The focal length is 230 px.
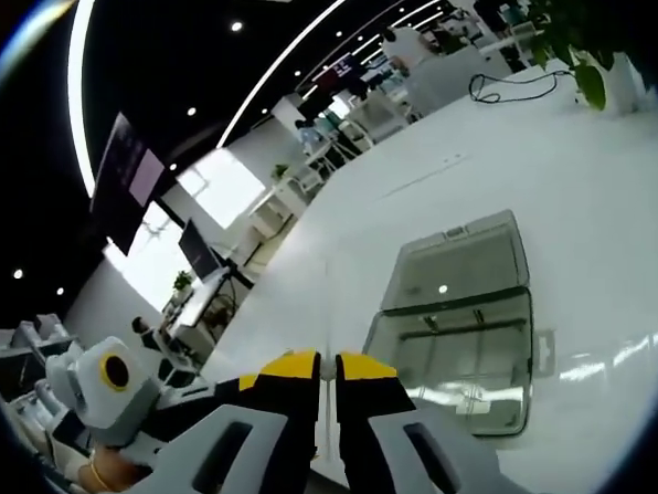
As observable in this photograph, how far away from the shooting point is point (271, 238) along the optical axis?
4.87 metres

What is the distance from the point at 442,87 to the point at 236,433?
1.22 m

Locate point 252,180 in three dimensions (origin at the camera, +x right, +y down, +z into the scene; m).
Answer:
(-1.873, -1.619, 5.331)

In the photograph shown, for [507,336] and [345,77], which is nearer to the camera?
[507,336]

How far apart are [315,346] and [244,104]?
5.40 meters

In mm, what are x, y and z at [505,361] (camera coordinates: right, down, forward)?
(150, 98, 138)

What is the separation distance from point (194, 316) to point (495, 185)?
35.79 inches

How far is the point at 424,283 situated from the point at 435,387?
0.379ft

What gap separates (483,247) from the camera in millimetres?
216

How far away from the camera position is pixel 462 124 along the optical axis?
542mm

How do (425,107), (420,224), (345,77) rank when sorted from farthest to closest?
1. (345,77)
2. (425,107)
3. (420,224)

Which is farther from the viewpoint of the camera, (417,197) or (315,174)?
(315,174)

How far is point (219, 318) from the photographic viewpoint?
297.7 centimetres

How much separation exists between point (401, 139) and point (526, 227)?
2.498ft

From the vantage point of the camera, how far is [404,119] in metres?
1.76

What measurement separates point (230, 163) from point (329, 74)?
3780mm

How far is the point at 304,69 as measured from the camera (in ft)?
14.37

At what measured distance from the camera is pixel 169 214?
32.88 inches

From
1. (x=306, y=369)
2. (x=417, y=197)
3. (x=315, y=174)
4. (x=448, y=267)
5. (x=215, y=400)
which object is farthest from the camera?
(x=315, y=174)

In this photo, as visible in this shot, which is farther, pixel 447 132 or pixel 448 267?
pixel 447 132

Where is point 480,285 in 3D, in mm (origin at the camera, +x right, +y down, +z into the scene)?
(143, 36, 185)

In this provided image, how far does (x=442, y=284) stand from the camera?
224mm

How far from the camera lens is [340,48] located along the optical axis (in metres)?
4.08
